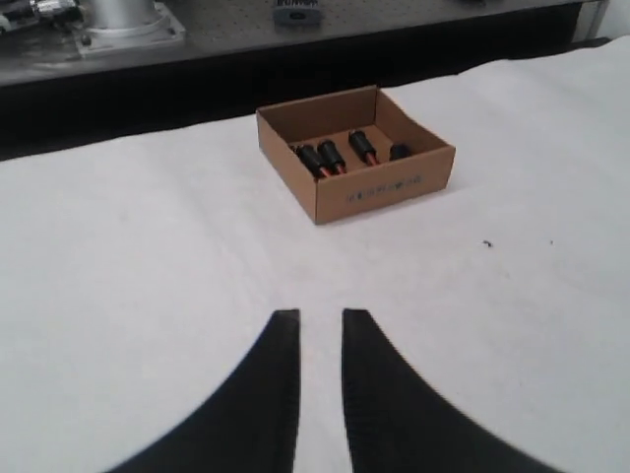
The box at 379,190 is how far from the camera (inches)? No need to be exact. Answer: 18
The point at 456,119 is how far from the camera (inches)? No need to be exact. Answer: 24
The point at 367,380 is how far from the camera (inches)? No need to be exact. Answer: 3
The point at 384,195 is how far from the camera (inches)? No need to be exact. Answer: 18
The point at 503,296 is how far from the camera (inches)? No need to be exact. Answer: 15
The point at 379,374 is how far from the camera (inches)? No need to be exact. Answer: 3
